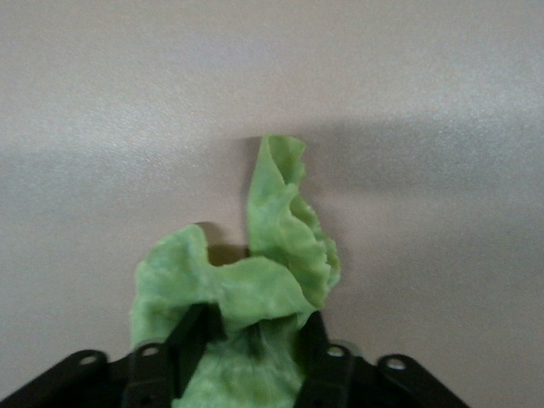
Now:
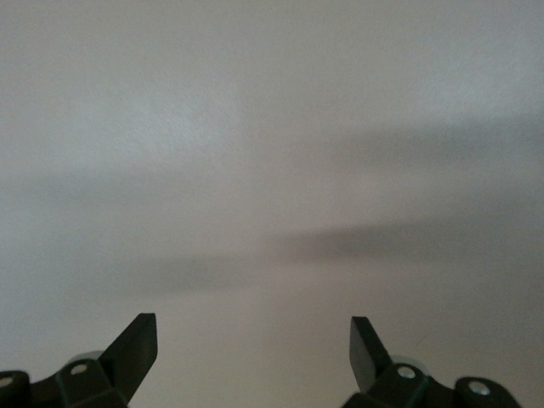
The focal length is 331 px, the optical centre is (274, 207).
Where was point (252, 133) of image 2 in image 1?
[161, 205]
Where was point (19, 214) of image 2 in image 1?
out of view
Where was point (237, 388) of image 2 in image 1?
out of view
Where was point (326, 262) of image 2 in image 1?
out of view
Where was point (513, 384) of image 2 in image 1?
out of view
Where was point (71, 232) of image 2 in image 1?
out of view
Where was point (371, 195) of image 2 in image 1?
[374, 325]
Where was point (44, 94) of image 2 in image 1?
out of view
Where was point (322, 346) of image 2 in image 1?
out of view
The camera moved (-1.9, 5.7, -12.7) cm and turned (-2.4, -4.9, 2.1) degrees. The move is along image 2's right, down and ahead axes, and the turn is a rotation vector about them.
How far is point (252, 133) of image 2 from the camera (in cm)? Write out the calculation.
Match in image 1: (161, 205)
Lens distortion: small
Corrected for the turn = (161, 205) rotated by (2.4, 4.9, -2.1) degrees = (191, 195)
Parallax in y = 195 − 133 = 62 px
Pixels from centre = 195 − 207 = -12 px
Depth = (focal length × move down − pixels from centre × move ahead) ÷ parallax = (331 × 5.7 − (-12) × (-12.7)) ÷ 62 = (1886.7 − 152.4) ÷ 62 = 1734.3 ÷ 62 = 28.0 cm
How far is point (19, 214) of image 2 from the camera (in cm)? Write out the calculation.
Match in image 1: out of view, so can't triangulate
Estimated depth ≈ 31.2 cm
